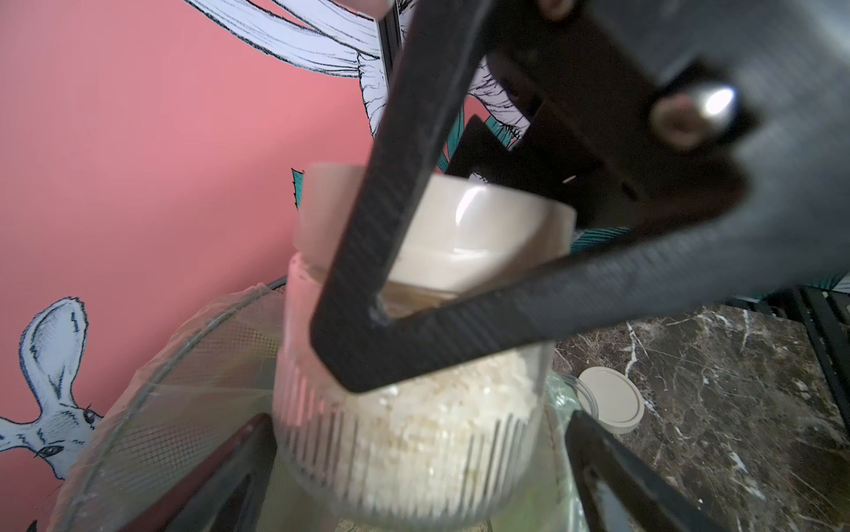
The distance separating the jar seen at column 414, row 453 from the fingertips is 32 mm.
